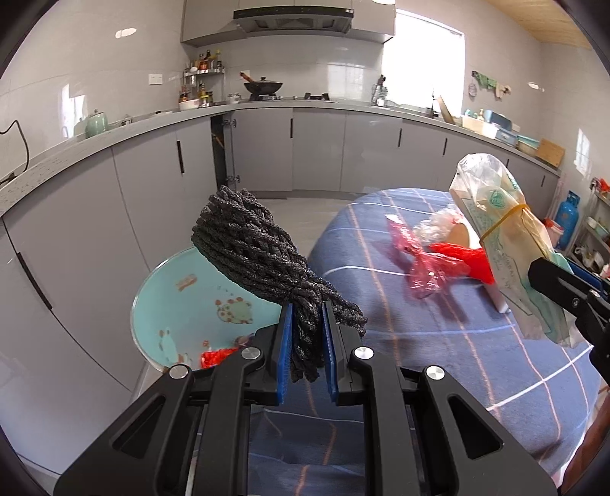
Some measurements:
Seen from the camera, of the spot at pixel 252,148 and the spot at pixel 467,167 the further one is the spot at pixel 252,148.
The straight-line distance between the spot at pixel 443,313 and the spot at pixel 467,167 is 0.16 meters.
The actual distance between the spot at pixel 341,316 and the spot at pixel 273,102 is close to 1.68 meters.
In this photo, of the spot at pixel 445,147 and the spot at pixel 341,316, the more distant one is the spot at pixel 445,147.
